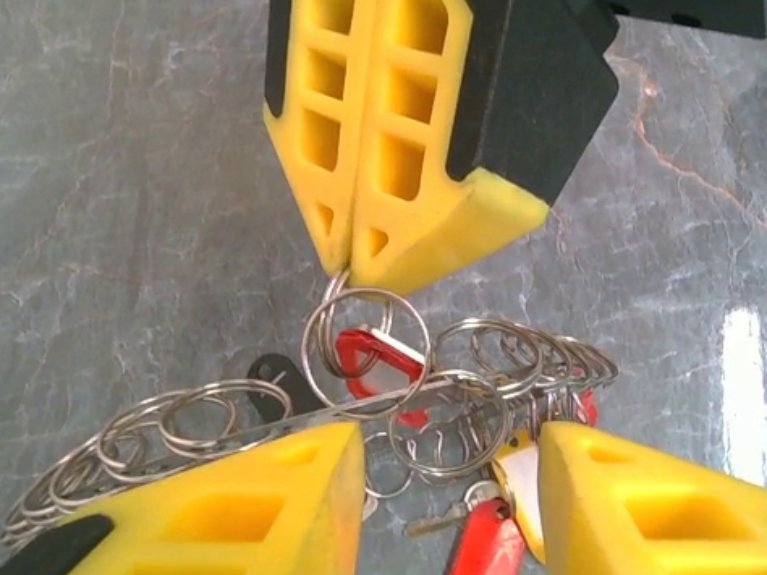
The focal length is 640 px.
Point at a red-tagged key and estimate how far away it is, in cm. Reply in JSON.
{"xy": [487, 562], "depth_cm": 21.4}
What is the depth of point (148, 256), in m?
0.286
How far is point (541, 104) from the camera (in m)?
0.109
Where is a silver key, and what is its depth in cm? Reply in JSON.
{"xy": [487, 489], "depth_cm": 23.0}
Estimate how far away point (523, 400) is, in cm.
23.3
